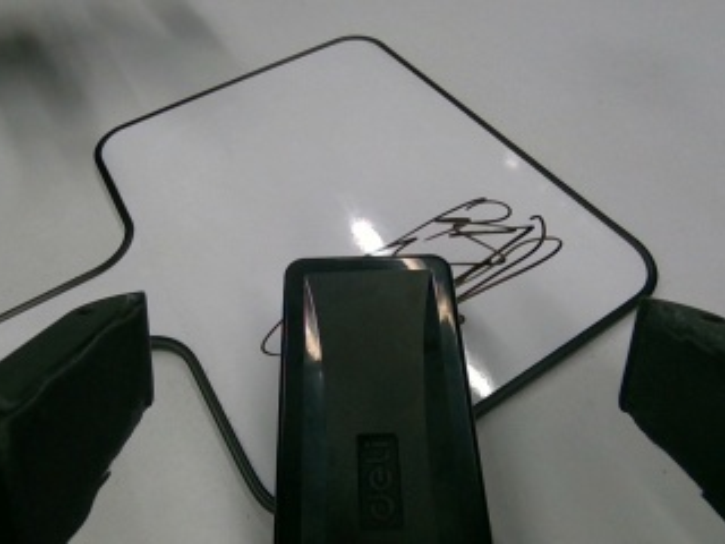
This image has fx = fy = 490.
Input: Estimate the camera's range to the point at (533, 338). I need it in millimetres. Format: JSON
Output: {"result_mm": 169}
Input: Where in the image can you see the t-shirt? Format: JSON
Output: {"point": null}
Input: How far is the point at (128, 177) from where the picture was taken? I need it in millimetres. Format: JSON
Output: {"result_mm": 221}
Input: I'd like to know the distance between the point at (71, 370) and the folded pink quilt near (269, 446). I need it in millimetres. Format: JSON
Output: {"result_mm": null}
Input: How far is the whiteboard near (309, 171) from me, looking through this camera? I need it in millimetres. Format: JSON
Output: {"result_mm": 219}
